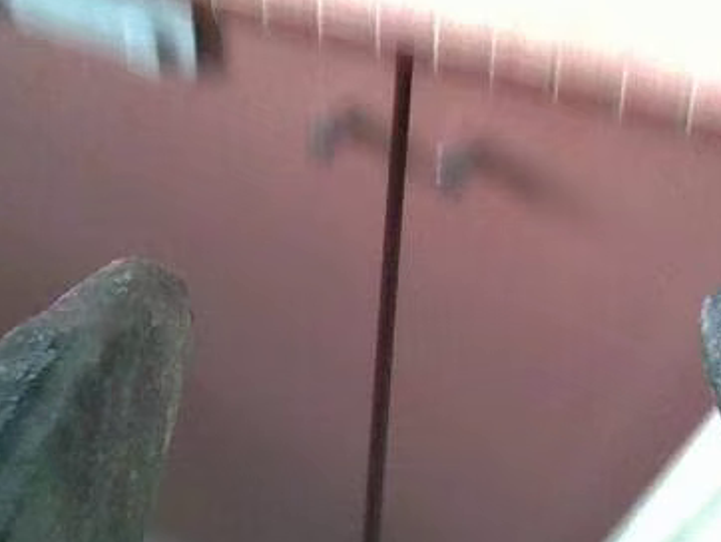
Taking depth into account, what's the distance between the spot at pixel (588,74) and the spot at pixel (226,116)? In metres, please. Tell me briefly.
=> Somewhere around 0.196 m.
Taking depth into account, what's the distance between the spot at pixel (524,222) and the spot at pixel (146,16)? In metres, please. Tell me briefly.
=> Somewhere around 0.192 m.
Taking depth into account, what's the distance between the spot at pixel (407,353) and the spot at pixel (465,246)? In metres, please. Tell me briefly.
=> Somewhere around 0.098 m.
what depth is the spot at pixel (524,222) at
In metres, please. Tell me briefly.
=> The spot at pixel (524,222) sits about 0.352 m away.
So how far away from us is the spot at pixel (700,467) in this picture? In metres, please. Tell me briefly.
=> I'd estimate 0.304 m.
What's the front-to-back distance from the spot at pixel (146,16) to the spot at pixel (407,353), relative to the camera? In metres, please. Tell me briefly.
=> Roughly 0.095 m farther from the camera.
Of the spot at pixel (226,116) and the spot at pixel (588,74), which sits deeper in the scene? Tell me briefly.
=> I think the spot at pixel (226,116).
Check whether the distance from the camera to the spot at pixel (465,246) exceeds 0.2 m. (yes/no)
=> yes
